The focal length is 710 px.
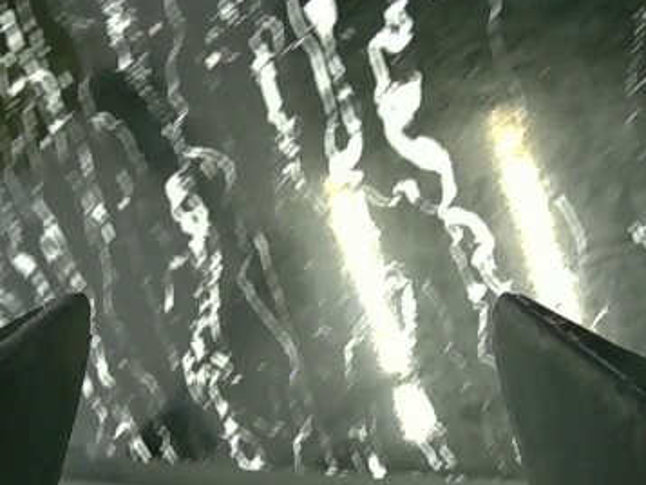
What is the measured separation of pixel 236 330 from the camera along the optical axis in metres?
0.45

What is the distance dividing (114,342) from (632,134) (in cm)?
39.8

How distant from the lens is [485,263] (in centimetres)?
33.6

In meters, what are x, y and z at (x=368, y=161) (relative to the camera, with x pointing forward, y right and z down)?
(0.357, 0.022, -0.041)

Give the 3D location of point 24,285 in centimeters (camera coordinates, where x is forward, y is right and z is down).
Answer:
(59.5, -25.5, 3.6)

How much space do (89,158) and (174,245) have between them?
0.307 ft

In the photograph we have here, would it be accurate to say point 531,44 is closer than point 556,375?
No

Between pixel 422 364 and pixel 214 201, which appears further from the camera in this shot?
pixel 214 201

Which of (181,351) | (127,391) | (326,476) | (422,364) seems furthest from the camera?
(127,391)

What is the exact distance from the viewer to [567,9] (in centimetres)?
28.1

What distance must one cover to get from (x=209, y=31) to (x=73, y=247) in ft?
0.74

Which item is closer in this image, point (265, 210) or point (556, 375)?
point (556, 375)

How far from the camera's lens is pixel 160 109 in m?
0.43

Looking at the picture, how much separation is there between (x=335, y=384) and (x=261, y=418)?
7.5 centimetres

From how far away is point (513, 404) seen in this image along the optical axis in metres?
0.14

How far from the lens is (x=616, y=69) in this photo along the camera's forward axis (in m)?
0.28

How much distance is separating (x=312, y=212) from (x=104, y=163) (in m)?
0.18

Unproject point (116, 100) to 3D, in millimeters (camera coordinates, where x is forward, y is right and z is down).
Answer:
(456, -135, -93)

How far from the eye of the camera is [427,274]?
0.36 meters

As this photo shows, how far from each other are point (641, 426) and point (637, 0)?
0.22m

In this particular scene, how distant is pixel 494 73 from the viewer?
0.31m

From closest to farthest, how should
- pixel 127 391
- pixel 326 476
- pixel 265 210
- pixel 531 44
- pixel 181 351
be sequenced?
pixel 531 44 < pixel 265 210 < pixel 326 476 < pixel 181 351 < pixel 127 391

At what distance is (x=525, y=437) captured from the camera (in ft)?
0.44
